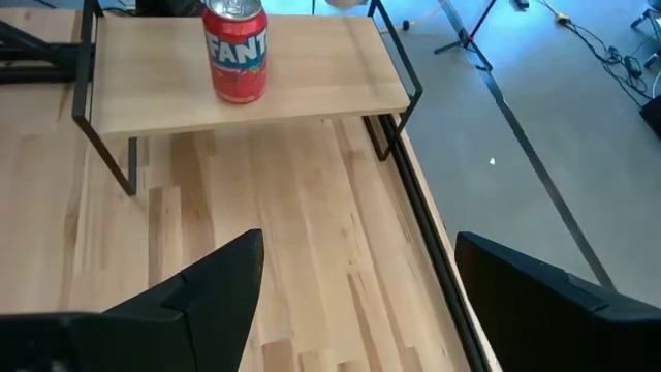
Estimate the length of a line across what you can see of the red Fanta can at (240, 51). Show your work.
Actual span ≈ 5.9 cm
Endpoints: (209, 51), (265, 51)
Span in pixels = 265 − 209 = 56 px
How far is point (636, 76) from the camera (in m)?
2.510
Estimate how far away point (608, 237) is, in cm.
171.9
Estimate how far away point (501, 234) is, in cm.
160.6
